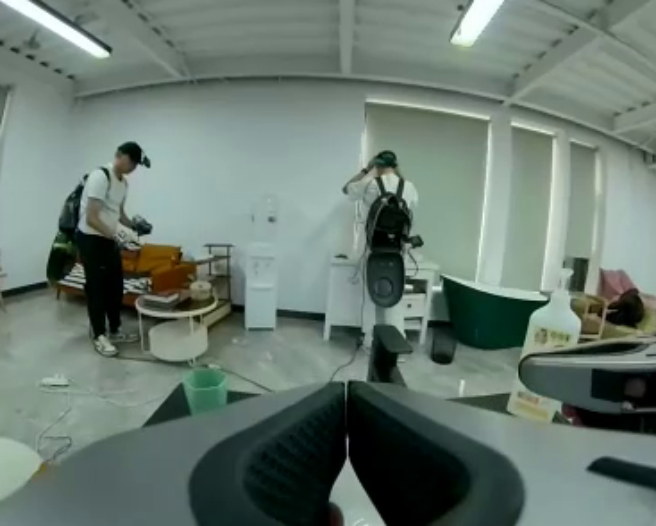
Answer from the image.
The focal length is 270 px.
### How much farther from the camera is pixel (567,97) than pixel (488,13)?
3.9 ft

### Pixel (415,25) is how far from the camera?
6.2 ft

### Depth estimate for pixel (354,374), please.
6.7 ft

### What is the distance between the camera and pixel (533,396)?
1.4 ft

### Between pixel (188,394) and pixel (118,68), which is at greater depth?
pixel (118,68)

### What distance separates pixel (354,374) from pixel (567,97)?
13.7 ft

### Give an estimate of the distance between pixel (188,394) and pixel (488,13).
7.9 ft

